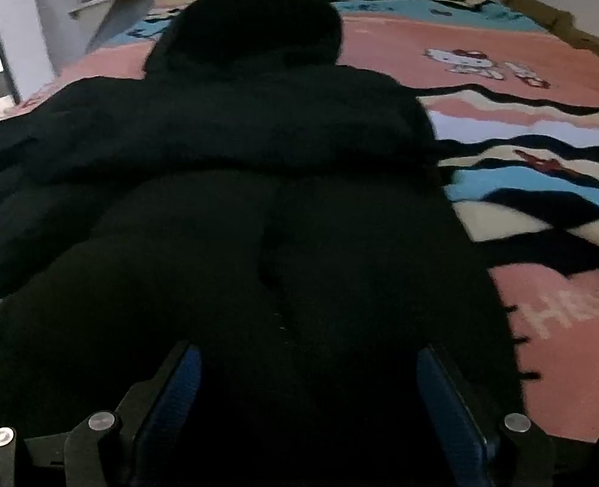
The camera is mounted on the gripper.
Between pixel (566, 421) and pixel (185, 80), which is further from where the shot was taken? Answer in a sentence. That's pixel (185, 80).
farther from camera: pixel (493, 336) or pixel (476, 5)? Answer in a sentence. Pixel (476, 5) is further.
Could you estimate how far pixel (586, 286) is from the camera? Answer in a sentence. Pixel (586, 286) sits about 18.9 centimeters away.
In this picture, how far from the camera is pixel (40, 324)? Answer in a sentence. Its depth is about 12.5 centimeters.
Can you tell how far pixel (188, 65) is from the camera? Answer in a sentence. I'd estimate 44.6 centimeters.
